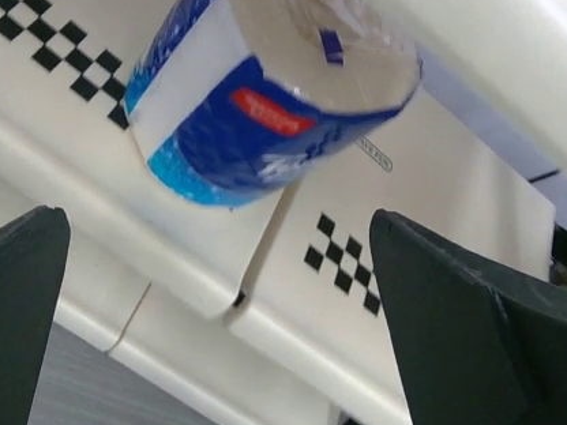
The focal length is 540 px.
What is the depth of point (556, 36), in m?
0.107
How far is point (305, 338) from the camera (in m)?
0.290
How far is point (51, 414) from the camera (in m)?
0.417
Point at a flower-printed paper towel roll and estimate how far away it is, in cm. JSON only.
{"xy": [270, 67], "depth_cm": 19.8}
